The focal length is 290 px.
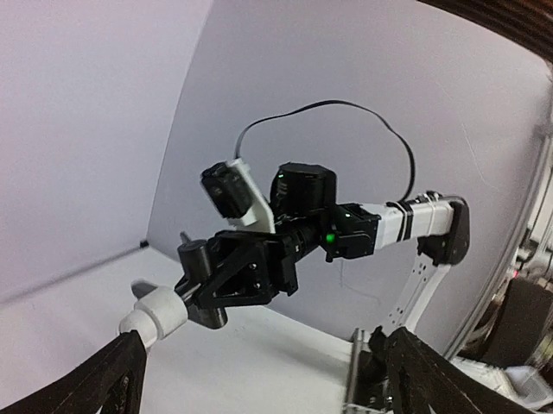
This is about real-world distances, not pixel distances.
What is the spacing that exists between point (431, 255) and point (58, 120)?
801mm

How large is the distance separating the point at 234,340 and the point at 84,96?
65.4 centimetres

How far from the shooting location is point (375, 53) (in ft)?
2.159

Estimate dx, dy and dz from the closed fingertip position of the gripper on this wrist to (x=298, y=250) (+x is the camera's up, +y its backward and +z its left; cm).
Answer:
(-0.6, -25.3, -3.5)

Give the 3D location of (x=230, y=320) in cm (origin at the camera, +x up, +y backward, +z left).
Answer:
(-30.2, -70.2, 9.9)

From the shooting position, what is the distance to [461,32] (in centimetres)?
57.0

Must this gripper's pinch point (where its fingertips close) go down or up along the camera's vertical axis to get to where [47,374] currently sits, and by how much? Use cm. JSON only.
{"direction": "down", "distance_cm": 24.8}

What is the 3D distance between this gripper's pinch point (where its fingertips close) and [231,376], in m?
0.530

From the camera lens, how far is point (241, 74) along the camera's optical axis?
0.781 metres

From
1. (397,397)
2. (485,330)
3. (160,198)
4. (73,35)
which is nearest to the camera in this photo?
(397,397)

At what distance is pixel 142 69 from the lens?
0.663 m

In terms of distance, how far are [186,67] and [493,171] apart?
0.923 metres

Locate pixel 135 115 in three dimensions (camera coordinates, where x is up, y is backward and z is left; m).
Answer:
(0.233, -0.711, 0.360)

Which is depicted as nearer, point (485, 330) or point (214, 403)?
point (214, 403)

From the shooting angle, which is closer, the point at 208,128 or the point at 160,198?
the point at 208,128

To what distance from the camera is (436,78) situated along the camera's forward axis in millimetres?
617

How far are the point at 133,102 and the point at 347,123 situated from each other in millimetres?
559

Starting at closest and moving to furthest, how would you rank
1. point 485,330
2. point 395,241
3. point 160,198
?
point 395,241 → point 160,198 → point 485,330

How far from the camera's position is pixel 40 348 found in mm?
385

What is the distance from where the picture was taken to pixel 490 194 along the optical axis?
61.1 cm

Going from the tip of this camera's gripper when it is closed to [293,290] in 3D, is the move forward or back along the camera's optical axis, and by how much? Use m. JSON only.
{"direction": "forward", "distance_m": 0.198}

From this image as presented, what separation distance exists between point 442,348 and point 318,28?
0.986 meters

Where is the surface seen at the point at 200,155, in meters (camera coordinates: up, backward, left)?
(0.138, -0.856, 0.204)

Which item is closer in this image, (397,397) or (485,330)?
(397,397)

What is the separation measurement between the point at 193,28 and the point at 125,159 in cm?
44.6

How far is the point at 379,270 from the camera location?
736 millimetres

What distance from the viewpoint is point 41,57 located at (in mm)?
394
